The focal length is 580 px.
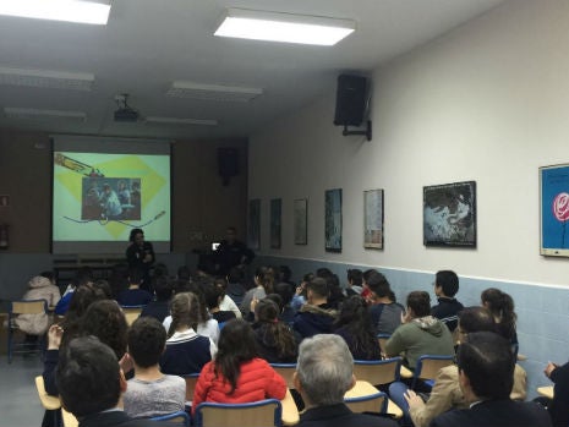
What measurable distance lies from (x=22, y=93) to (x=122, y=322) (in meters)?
6.36

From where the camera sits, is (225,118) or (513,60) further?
(225,118)

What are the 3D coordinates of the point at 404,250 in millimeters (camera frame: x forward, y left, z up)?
(6616, -1343, -412)

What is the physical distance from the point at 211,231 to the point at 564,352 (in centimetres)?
879

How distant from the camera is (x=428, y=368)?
3.72 m

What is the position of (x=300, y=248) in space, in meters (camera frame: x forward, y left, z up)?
(9.44, -0.25, -0.57)

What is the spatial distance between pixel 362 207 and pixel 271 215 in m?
3.44

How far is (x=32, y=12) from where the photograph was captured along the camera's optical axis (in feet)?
16.5

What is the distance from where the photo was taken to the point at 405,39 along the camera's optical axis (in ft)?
20.1

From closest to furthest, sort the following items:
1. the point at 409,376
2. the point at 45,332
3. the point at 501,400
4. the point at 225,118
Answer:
the point at 501,400 → the point at 409,376 → the point at 45,332 → the point at 225,118

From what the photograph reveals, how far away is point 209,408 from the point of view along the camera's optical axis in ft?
8.44

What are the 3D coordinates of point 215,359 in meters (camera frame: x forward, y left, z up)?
(2.95, 0.35, -0.74)

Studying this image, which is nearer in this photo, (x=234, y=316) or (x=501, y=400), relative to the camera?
(x=501, y=400)

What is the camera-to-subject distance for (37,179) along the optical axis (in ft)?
37.7

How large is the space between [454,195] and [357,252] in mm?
2115

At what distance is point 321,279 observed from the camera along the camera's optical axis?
4871 mm

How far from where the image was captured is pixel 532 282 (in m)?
4.84

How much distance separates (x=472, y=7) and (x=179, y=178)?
26.5ft

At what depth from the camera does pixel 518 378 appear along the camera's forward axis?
300 centimetres

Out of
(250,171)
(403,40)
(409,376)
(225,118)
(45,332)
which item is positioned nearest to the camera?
(409,376)

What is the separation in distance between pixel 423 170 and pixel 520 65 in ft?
5.27

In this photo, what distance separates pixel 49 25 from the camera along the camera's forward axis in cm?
558

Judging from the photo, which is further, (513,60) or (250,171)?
(250,171)
